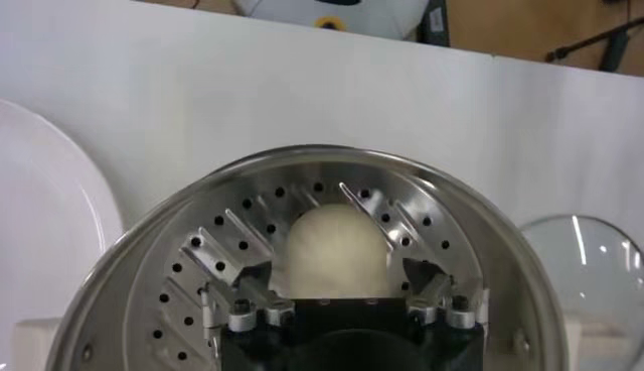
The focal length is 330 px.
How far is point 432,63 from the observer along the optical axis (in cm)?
39.7

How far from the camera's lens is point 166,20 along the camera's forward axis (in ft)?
1.142

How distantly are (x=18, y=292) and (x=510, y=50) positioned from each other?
4.551 feet

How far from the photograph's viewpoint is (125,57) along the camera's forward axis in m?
0.346

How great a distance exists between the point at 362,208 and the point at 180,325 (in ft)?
0.524

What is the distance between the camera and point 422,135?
40.3 centimetres

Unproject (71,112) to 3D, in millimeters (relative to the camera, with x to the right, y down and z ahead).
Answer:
(-266, -83, 345)

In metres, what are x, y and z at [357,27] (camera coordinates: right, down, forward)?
(0.084, -0.415, 0.838)

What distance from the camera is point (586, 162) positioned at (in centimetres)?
44.0

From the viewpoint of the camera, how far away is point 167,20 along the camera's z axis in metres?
0.348

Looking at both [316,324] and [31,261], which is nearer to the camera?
[316,324]

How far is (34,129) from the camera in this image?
0.328 meters

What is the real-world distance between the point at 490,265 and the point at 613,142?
0.352 m

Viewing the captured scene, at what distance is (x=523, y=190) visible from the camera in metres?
0.431

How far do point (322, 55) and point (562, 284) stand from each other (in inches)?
17.33

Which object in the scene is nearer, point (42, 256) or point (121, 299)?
point (121, 299)

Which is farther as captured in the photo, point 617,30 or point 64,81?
point 617,30
